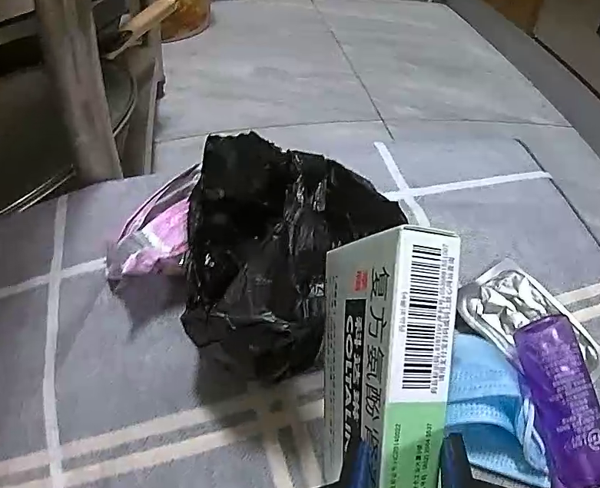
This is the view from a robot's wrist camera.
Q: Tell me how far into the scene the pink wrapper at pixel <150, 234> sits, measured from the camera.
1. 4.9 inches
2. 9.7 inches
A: 2
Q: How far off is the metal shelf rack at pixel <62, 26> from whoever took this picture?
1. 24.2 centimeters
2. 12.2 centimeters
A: 1
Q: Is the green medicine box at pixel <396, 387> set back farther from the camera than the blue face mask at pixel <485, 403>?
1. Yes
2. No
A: 2
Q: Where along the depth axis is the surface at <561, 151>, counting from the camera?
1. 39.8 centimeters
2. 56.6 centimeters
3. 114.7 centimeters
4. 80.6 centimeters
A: 4
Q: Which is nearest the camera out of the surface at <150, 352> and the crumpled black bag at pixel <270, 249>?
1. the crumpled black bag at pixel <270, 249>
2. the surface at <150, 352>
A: 1
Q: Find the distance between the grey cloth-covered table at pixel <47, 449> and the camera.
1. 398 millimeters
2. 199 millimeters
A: 2
